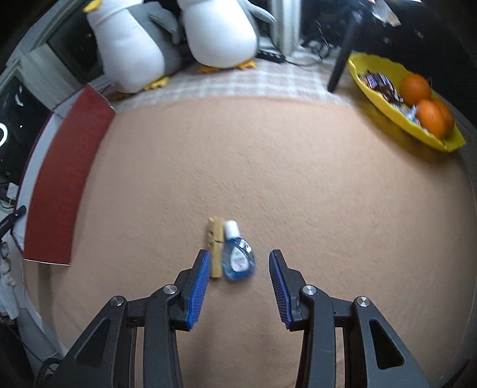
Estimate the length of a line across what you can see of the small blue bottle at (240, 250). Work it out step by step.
Physical size ≈ 2.7 cm
Opposite edges: (223, 250), (252, 250)
Size in pixels = 252 − 223 = 29 px
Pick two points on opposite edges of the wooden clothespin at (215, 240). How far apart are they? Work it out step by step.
Physical size ≈ 6.1 cm
Opposite edges: (215, 216), (215, 277)
Size in pixels = 277 − 216 = 61 px
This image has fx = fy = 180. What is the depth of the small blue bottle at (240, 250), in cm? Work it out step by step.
Distance from the camera = focal length × physical size / size in pixels = 180 × 2.7 / 29 = 16.8 cm
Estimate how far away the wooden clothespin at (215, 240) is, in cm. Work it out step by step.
Distance from the camera = focal length × physical size / size in pixels = 180 × 6.1 / 61 = 18.0 cm
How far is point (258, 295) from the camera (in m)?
0.167
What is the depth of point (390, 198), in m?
0.170
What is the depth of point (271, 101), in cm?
22.8
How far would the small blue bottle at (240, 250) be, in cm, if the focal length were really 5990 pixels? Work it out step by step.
Distance from the camera = focal length × physical size / size in pixels = 5990 × 2.7 / 29 = 557.7 cm
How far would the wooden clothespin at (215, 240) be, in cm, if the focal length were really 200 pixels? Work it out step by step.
Distance from the camera = focal length × physical size / size in pixels = 200 × 6.1 / 61 = 20.0 cm
